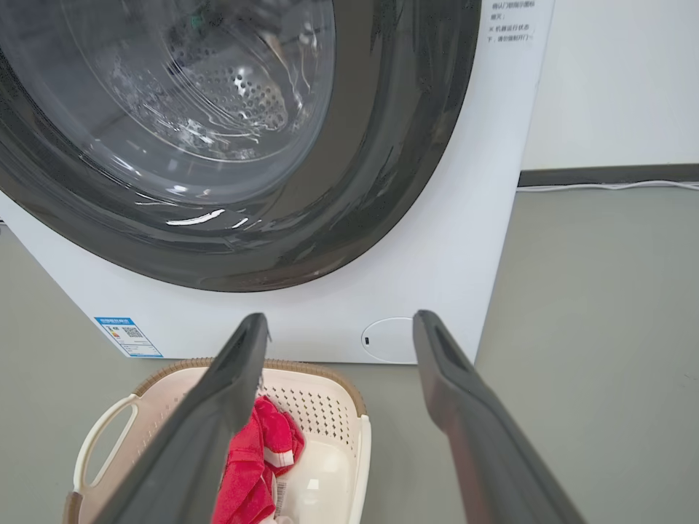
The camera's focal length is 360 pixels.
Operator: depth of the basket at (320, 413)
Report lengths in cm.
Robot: about 47 cm
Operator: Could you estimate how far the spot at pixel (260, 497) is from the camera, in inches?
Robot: about 15 in
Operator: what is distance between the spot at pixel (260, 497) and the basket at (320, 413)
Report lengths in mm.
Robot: about 120 mm
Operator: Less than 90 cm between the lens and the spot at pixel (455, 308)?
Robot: yep
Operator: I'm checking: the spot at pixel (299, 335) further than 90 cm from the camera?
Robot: nope
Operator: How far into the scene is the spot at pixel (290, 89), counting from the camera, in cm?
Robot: about 37 cm
